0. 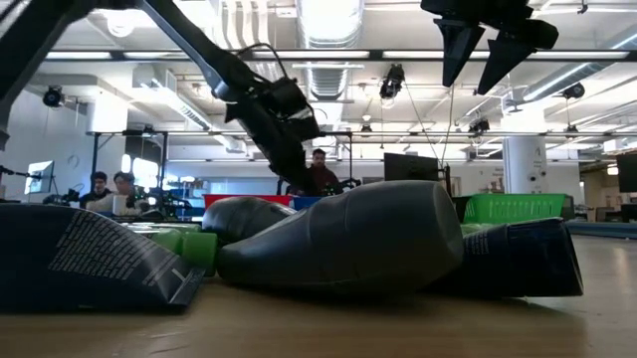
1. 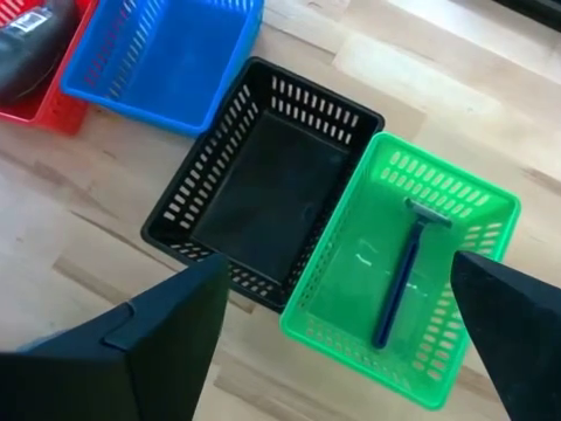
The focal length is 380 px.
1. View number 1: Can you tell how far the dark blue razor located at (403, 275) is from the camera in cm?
29.3
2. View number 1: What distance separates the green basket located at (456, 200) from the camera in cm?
28.2
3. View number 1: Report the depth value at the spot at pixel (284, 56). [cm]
34.6
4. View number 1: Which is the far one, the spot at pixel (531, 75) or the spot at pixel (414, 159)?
spot at pixel (531, 75)
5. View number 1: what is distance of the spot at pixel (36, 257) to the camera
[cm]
31.7
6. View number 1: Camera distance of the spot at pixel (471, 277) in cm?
9.3
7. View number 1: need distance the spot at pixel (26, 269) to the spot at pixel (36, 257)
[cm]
1.1
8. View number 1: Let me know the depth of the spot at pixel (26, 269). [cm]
31.5
